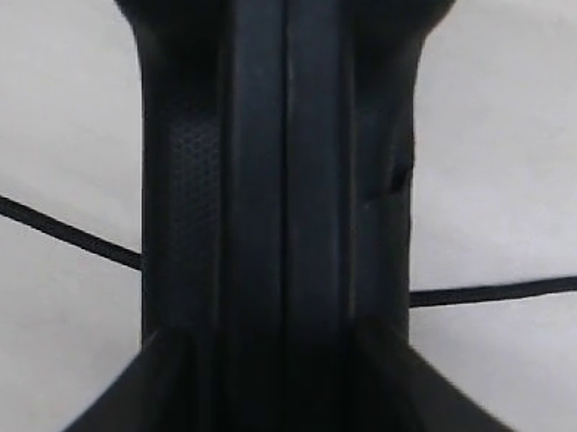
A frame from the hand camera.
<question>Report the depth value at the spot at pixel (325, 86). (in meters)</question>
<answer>It's roughly 0.109 m from the lens.</answer>
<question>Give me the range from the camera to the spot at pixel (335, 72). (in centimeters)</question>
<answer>About 11.0 cm.</answer>
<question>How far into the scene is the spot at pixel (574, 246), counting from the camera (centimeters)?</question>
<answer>I'd estimate 30.8 cm.</answer>
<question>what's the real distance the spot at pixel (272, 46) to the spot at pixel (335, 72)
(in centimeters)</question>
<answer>About 1.0 cm, straight-line.</answer>
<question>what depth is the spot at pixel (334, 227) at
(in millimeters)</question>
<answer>I'd say 108 mm.</answer>
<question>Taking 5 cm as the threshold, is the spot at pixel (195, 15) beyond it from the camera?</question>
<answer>yes</answer>
